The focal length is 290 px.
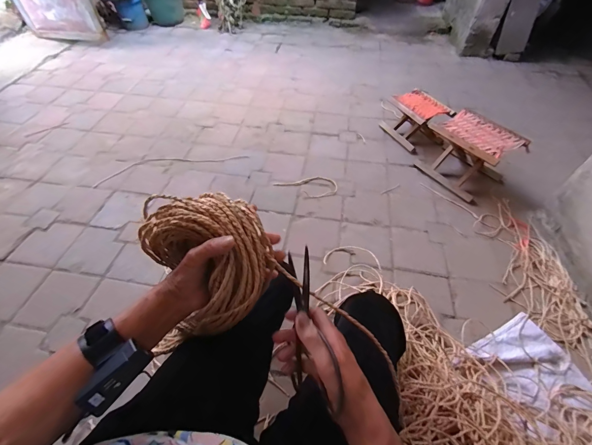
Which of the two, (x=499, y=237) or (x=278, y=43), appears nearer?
(x=499, y=237)

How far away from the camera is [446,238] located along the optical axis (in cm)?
120.0

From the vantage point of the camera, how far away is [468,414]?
692mm

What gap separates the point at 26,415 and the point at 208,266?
0.212m

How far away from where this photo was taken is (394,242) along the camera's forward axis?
1.170 m

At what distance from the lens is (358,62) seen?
7.485ft

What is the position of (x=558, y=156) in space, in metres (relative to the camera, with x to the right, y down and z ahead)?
(1.475, -0.372, 1.625)

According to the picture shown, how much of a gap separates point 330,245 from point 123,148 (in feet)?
4.027

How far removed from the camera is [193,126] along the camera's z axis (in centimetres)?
166.1

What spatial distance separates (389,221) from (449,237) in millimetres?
247

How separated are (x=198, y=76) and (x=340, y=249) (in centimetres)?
169.3

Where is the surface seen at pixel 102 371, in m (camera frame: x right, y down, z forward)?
(-0.195, 0.150, 0.292)

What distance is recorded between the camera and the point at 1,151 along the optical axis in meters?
1.528

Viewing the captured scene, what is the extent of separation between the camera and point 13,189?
1.360 meters

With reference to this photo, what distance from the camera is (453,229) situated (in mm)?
1228

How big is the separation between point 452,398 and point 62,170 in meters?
1.855

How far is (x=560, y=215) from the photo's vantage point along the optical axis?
1190 mm

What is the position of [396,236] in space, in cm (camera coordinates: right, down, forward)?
(41.3, 5.6, 119.2)

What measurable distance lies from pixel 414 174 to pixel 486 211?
1.148ft

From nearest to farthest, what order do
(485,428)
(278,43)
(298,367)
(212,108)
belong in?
(298,367) → (485,428) → (212,108) → (278,43)

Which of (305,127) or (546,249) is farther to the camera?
(305,127)

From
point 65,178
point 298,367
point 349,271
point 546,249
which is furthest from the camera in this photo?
point 65,178

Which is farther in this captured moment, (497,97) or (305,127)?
(497,97)
